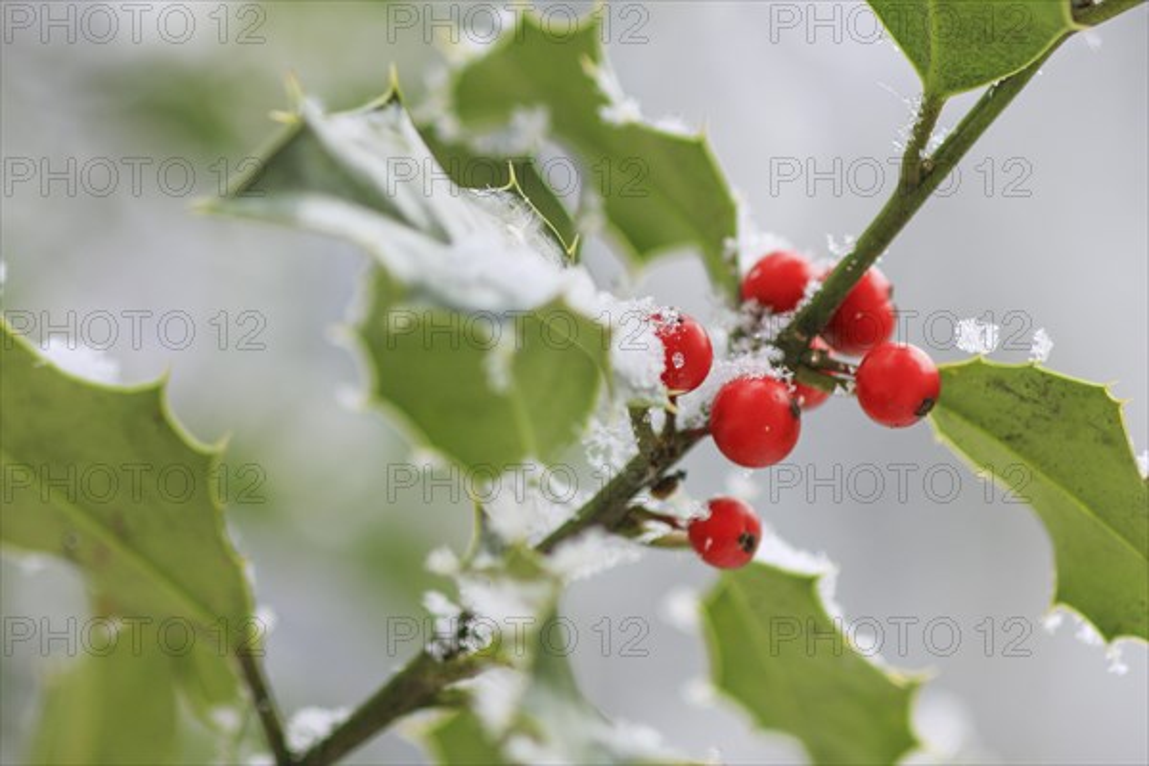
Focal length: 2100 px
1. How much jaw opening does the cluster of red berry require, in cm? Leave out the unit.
2.5
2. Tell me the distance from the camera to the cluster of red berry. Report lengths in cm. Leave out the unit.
19.6
